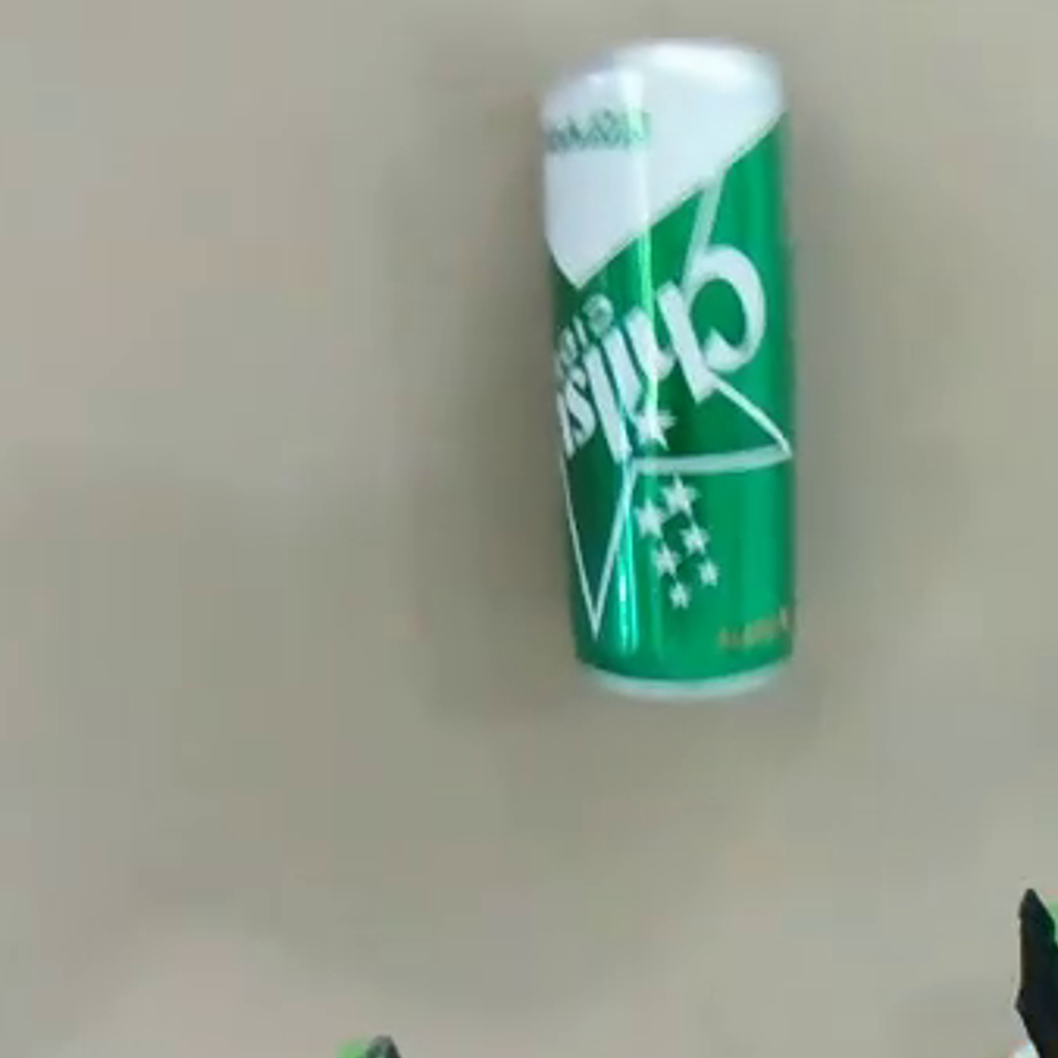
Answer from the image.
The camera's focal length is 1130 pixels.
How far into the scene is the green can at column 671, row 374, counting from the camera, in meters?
0.22m.
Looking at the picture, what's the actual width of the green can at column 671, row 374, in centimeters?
5cm.
